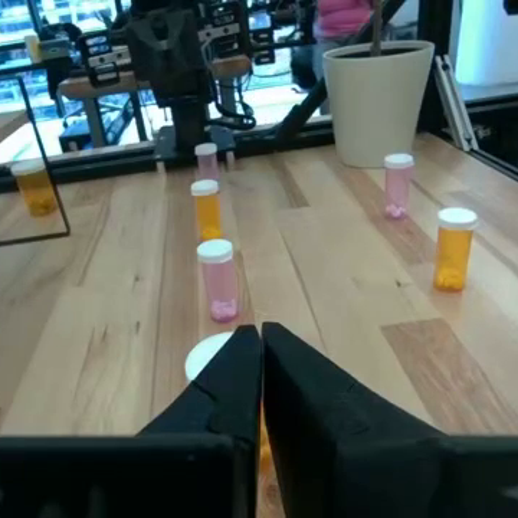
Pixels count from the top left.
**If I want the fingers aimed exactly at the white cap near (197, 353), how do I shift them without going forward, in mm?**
18 mm left; 69 mm down.

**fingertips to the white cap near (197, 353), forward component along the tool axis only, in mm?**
111 mm.

